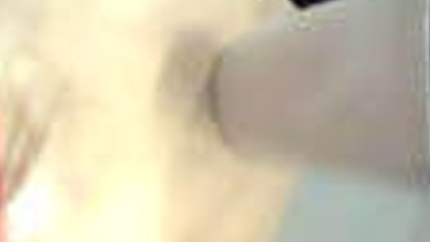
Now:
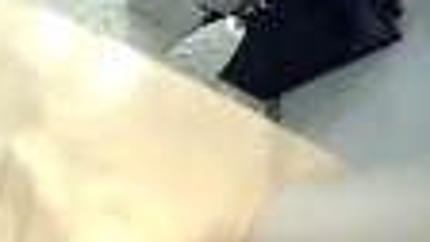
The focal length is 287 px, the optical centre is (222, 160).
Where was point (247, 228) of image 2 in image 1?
[225, 46]
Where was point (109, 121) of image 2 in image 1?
out of view
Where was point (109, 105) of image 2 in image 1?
out of view
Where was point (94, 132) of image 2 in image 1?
out of view
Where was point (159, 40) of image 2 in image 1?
out of view
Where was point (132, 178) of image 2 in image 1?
out of view
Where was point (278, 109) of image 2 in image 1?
hidden
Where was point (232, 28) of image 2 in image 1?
out of view
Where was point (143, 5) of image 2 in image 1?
out of view
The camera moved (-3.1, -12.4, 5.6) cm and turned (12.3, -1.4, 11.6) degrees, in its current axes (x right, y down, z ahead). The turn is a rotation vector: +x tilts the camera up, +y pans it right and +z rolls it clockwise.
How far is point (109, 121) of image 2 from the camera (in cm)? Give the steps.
Match in image 1: out of view, so can't triangulate
Depth ~ 21.1 cm
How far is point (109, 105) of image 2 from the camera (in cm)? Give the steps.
Match in image 1: out of view, so can't triangulate
Depth ~ 21.3 cm
